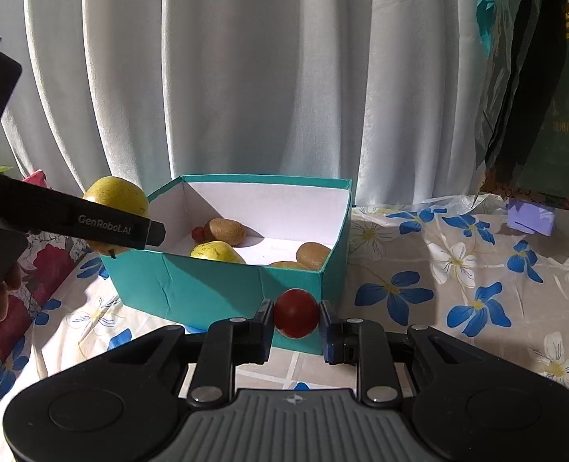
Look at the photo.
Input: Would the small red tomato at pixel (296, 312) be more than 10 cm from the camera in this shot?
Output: Yes.
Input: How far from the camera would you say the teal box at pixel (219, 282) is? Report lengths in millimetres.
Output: I'd estimate 268 mm.
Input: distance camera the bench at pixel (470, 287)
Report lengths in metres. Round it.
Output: About 0.34 m.
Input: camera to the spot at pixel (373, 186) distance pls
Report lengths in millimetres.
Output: Roughly 537 mm from the viewpoint.
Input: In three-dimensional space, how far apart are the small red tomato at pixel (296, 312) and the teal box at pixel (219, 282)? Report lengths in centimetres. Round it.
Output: That's roughly 15 cm.
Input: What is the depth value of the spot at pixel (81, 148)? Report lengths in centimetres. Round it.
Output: Around 49 cm.
